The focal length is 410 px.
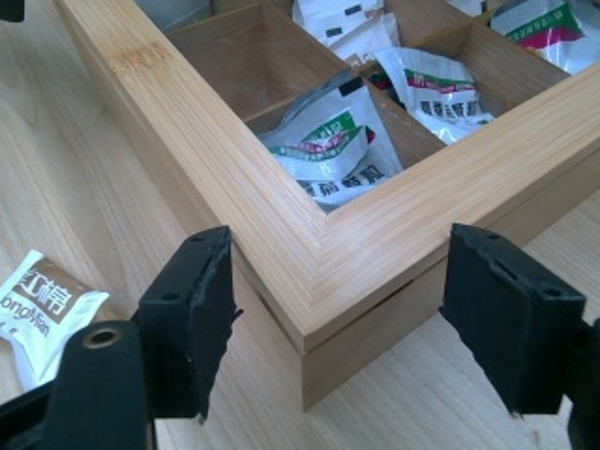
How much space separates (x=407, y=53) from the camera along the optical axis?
16.1 cm

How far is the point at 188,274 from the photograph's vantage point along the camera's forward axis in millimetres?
72

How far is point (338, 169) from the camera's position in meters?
0.150

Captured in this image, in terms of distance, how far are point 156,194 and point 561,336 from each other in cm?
20.3

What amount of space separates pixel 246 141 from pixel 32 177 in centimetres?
19.1

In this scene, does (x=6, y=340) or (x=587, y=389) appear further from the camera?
(x=6, y=340)

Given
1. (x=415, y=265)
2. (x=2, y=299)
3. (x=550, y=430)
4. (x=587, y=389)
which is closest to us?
(x=587, y=389)

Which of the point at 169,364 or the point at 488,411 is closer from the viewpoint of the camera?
the point at 169,364

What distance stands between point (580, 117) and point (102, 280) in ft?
0.666

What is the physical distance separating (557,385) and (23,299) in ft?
0.641

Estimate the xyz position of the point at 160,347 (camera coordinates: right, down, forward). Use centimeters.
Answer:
(-2.2, 2.0, 6.6)

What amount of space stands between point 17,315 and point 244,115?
0.147 meters

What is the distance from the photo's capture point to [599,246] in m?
0.203

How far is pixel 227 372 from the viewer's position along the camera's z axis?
171 millimetres

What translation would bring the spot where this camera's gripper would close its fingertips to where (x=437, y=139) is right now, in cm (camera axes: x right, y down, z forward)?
(3.7, -3.6, 2.7)

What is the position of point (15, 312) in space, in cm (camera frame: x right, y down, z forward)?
(-12.1, 3.7, 17.3)

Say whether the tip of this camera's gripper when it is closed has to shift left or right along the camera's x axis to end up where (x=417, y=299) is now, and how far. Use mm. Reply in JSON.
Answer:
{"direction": "right", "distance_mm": 26}

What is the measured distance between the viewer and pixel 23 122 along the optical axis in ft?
0.852

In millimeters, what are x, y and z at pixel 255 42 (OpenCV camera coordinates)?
(-22, -92, 205)

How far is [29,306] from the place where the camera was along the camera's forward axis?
0.570 feet

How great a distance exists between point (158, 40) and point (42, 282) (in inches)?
4.50

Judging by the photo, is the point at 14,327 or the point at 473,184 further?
the point at 14,327

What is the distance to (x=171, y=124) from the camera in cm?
11.0

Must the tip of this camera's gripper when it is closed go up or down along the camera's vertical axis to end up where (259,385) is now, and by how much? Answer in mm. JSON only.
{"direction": "down", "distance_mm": 59}

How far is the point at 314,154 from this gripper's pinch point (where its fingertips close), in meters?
0.051

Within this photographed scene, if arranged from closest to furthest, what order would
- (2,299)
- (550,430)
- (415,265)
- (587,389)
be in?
(587,389), (415,265), (550,430), (2,299)

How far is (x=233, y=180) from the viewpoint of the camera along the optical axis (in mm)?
96
